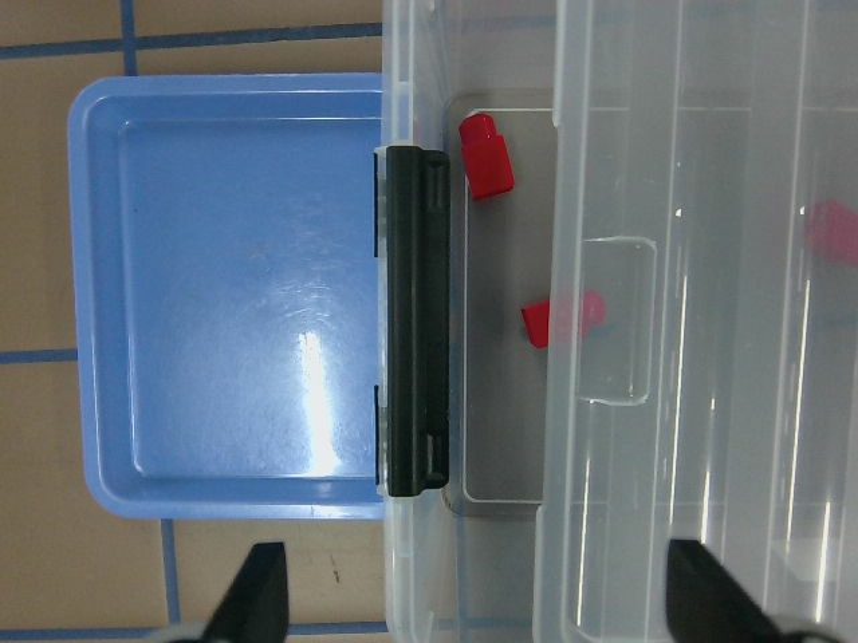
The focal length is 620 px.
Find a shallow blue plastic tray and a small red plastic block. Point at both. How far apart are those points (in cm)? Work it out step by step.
Shallow blue plastic tray: at (224, 264), depth: about 48.7 cm
Small red plastic block: at (484, 146), depth: about 43.7 cm
Offset across the image: about 21.5 cm
Depth offset = 48.7 - 43.7 = 5.0 cm
Total distance = sqrt(offset across the image^2 + depth offset^2) = sqrt(21.5^2 + 5.0^2) = 22.1 cm
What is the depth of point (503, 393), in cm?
48.6
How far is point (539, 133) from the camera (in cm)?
46.8
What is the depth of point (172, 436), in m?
0.499
